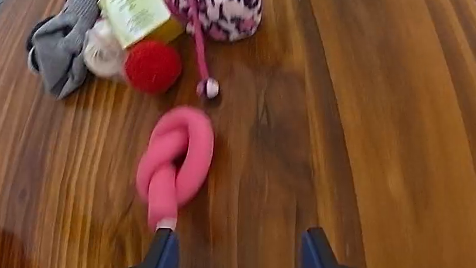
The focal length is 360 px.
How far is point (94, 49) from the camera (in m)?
0.270
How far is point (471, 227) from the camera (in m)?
0.150
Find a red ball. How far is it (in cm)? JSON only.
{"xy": [152, 66], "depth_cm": 24.6}
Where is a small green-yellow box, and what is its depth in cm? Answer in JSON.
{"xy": [133, 11], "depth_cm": 25.0}
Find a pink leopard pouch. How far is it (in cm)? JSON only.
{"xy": [222, 3], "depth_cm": 22.5}
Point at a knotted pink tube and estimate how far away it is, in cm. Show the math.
Location: (177, 156)
Endpoints: (142, 155), (205, 181)
Span in the image = sqrt((205 - 142)**2 + (181 - 155)**2) = 68 px
True span ~ 4.3 cm
Depth = focal length * true span / span in the image = 360 * 4.3 / 68 = 22.8 cm
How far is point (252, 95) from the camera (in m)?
0.236
